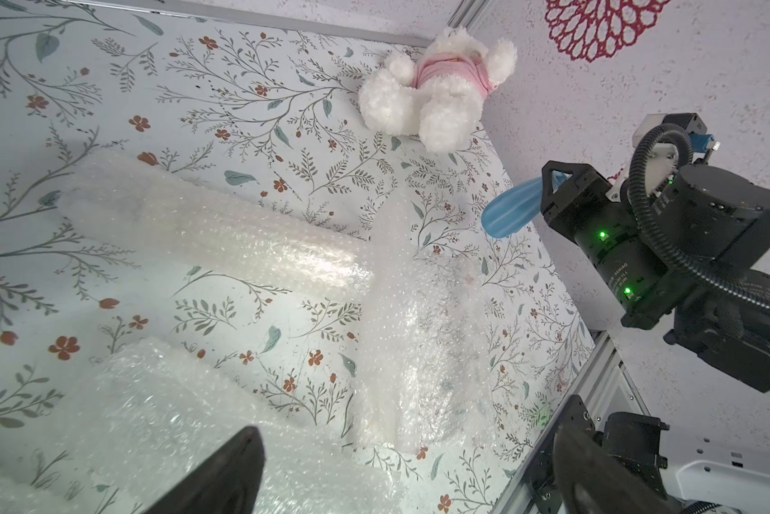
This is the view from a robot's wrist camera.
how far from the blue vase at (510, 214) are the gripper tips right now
Around 36.4 cm, I'd say.
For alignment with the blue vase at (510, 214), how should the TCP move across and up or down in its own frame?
Shift 13.2 cm right and 3.6 cm down.
